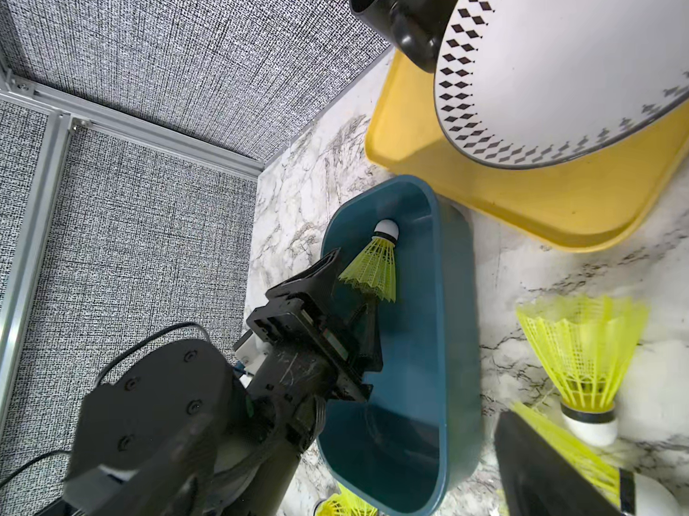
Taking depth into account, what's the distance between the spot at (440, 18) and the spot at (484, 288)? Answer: approx. 235 millimetres
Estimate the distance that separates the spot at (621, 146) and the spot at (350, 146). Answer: approx. 335 millimetres
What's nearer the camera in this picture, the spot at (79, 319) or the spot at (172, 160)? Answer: the spot at (79, 319)
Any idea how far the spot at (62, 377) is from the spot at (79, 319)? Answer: approx. 102 millimetres
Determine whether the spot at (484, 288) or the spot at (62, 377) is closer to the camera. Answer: the spot at (484, 288)
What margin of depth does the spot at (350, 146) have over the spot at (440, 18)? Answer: approx. 180 millimetres
